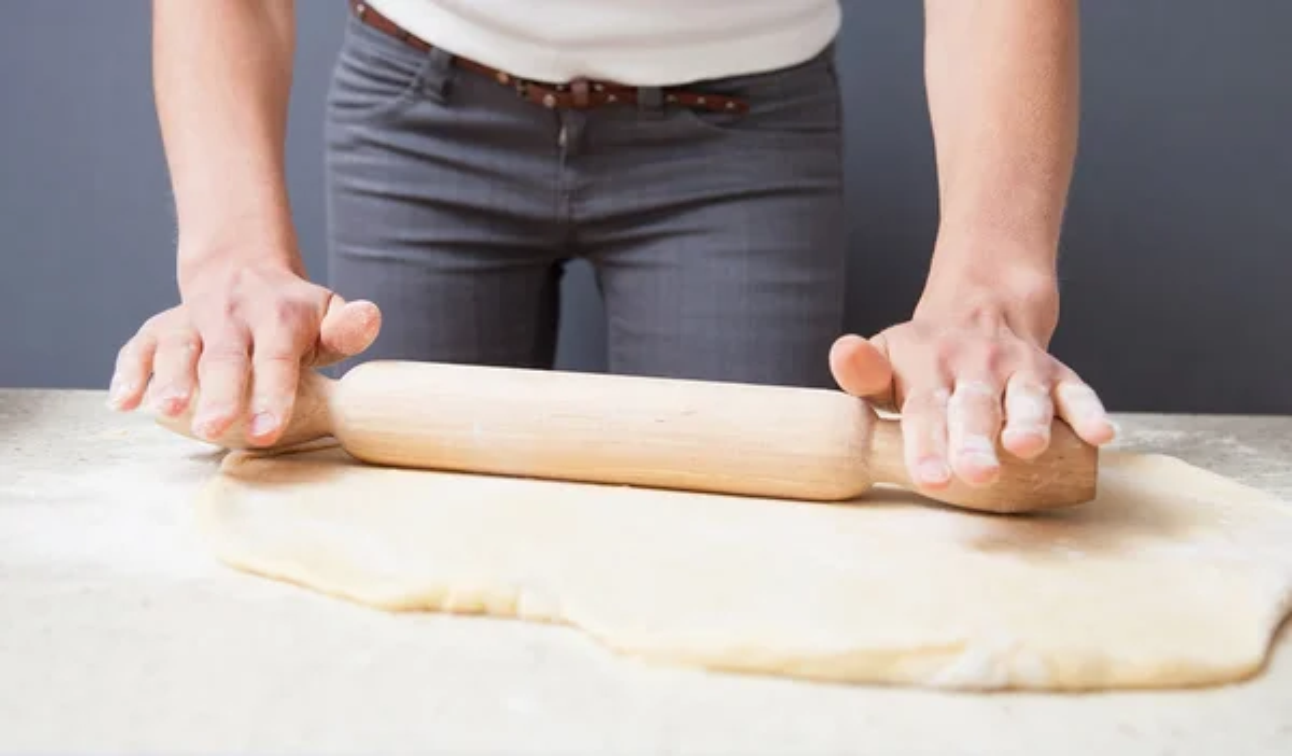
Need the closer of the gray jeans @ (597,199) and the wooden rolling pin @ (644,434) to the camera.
the wooden rolling pin

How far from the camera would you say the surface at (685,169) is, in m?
about 1.227 m

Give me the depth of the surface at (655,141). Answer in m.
about 1.221 m

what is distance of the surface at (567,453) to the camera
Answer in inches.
about 37.0 in

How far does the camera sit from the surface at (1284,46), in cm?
about 152.7 cm

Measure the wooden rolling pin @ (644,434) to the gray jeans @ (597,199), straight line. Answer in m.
about 0.330 m

